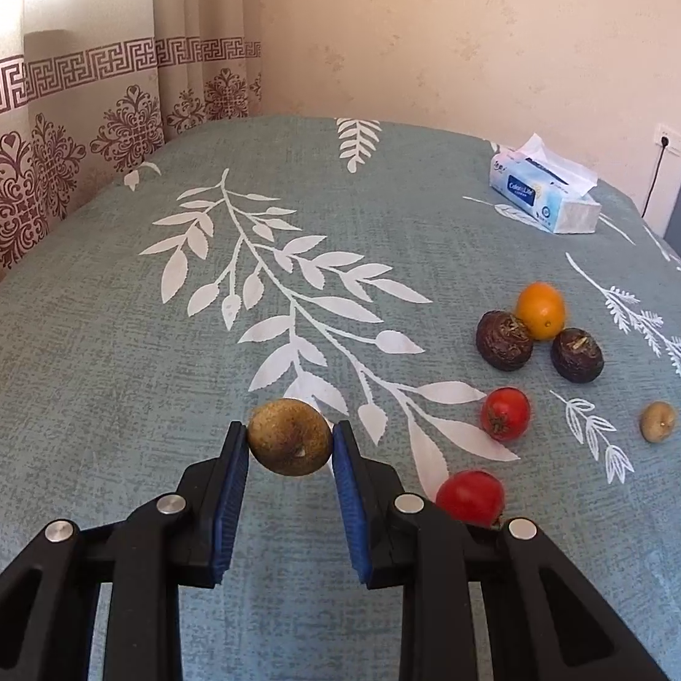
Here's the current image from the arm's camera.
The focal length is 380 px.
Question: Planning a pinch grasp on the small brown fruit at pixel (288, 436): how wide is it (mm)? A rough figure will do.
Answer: roughly 26 mm

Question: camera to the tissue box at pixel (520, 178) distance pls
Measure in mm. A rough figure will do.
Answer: roughly 345 mm

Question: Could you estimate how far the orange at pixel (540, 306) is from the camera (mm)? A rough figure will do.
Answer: roughly 198 mm

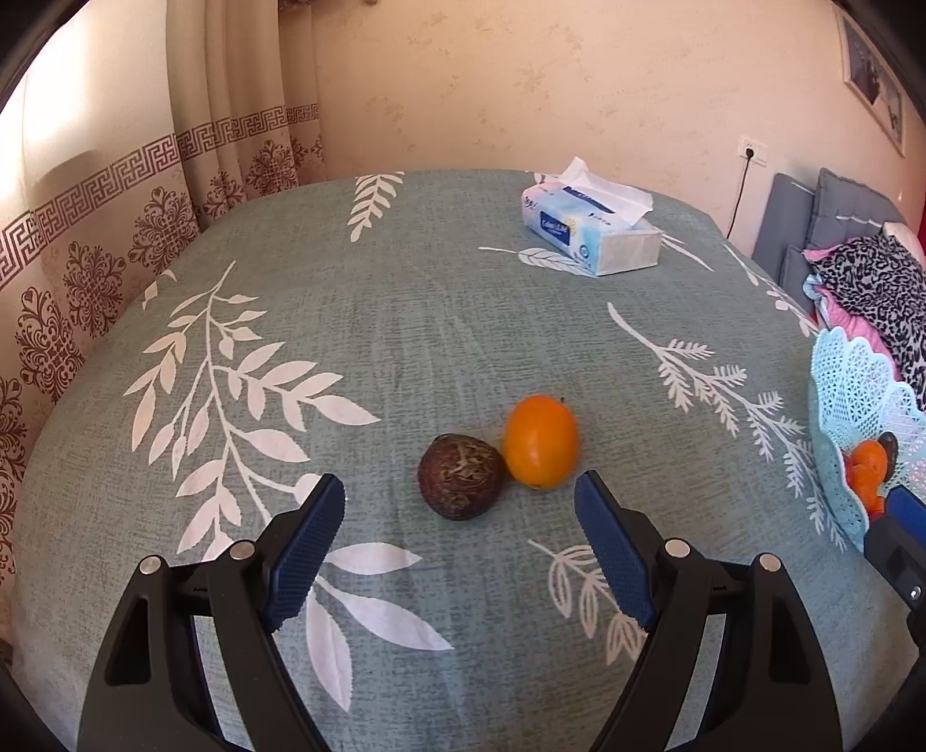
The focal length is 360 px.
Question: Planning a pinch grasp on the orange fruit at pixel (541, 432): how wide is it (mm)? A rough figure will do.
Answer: roughly 34 mm

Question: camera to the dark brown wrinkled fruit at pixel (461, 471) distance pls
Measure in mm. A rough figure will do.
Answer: roughly 147 mm

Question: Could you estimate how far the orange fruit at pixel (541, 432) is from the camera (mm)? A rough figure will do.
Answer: roughly 149 mm

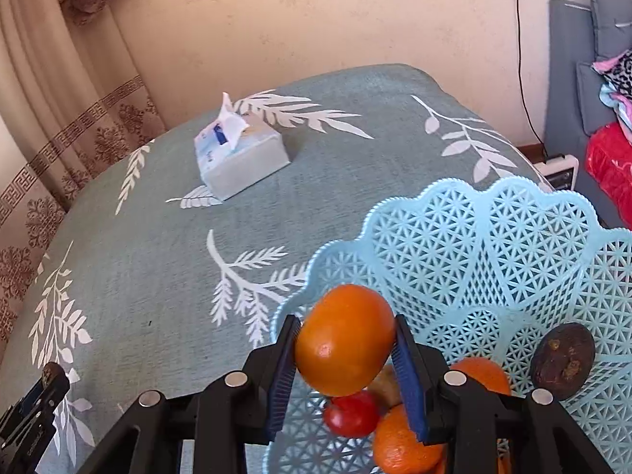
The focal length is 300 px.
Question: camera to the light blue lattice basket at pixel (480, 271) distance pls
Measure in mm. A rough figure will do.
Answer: roughly 168 mm

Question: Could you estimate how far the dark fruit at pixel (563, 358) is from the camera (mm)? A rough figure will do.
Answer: roughly 107 mm

